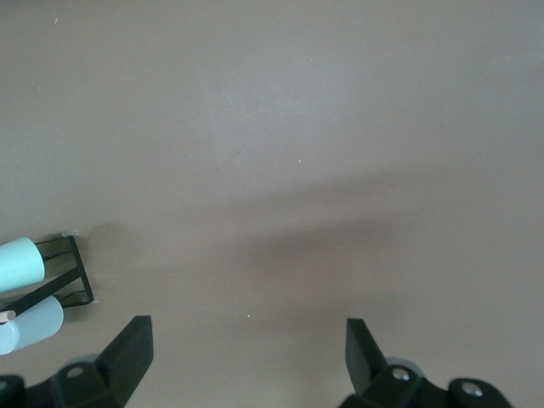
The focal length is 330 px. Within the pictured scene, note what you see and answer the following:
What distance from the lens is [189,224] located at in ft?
1.90

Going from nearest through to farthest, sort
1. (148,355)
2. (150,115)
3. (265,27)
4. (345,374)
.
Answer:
(148,355), (265,27), (150,115), (345,374)

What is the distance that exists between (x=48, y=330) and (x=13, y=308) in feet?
0.26

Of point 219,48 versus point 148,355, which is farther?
point 219,48

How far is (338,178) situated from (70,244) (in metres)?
0.49

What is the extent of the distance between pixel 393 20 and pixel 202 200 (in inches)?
16.51

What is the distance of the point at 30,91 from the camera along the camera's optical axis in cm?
54.7

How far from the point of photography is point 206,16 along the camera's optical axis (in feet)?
1.69

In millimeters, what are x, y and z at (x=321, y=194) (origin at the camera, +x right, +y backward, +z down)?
(81, -559, -19)

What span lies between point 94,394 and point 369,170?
0.51 m

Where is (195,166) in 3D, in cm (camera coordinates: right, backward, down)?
(-13.3, -55.9, -6.7)

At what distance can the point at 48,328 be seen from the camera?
508 millimetres

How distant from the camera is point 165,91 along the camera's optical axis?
538mm

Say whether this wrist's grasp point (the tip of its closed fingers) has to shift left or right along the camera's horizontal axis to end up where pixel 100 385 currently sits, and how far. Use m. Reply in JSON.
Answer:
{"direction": "left", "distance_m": 0.045}

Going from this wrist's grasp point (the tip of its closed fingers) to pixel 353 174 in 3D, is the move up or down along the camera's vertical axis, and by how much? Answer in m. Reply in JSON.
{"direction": "up", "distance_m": 0.111}

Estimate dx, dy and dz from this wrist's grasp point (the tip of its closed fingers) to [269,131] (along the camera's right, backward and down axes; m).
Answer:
(0.002, -0.379, -0.182)

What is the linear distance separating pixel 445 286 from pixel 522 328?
16.4 centimetres

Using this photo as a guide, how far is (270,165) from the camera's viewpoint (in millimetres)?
553

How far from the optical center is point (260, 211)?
1.867 ft

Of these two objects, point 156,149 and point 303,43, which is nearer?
point 303,43

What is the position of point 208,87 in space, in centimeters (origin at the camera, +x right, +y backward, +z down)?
(-10.7, -53.4, -19.1)

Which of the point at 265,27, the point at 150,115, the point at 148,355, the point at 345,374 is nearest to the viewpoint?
the point at 148,355

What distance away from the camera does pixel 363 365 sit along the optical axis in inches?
4.68

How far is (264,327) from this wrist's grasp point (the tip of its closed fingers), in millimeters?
479

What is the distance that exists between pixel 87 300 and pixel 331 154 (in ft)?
1.70

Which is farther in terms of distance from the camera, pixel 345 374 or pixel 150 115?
pixel 345 374

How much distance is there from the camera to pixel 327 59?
0.52 m
